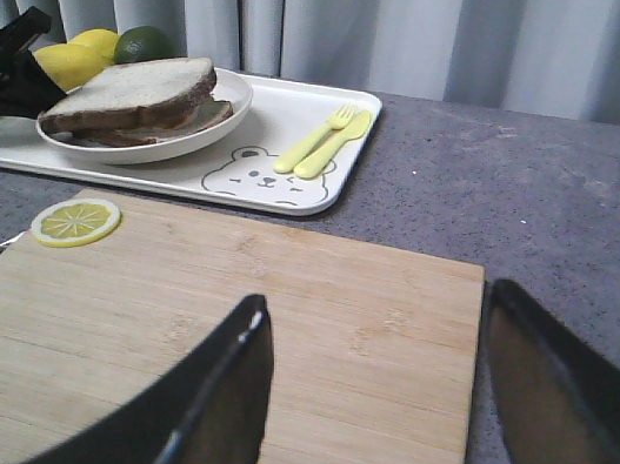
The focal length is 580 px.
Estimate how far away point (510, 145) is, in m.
0.635
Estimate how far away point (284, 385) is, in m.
0.318
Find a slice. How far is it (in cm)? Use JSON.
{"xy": [74, 221], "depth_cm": 42.9}
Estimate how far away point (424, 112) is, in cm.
69.7
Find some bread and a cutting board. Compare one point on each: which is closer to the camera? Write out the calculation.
Bread: pixel (158, 94), depth ≈ 54.6 cm
Cutting board: pixel (374, 323), depth ≈ 36.3 cm
Comparison: 36.3 < 54.6
Closer to the camera: cutting board
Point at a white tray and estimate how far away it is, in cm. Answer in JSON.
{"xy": [228, 173], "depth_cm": 53.9}
